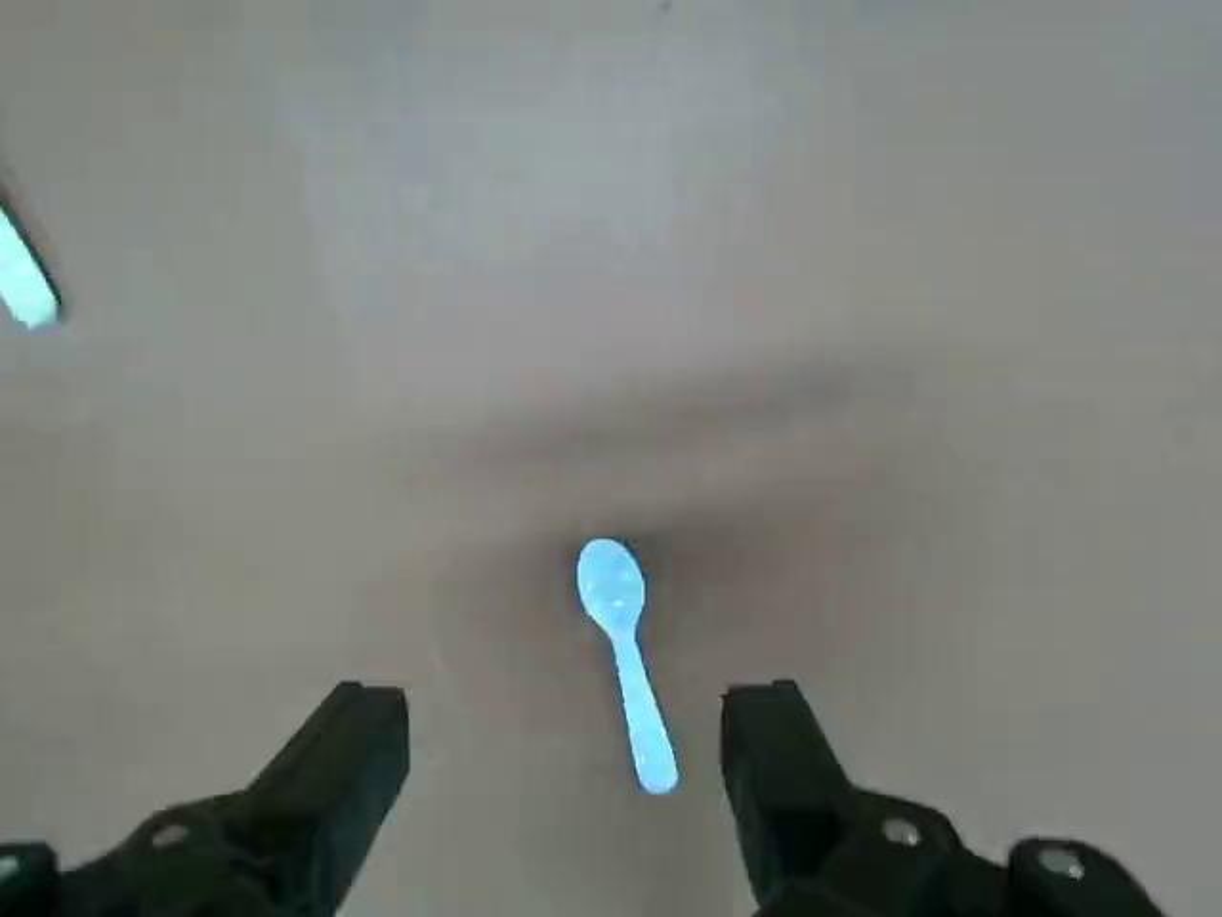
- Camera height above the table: 35.8 centimeters
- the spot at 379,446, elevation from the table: 0.0 centimeters
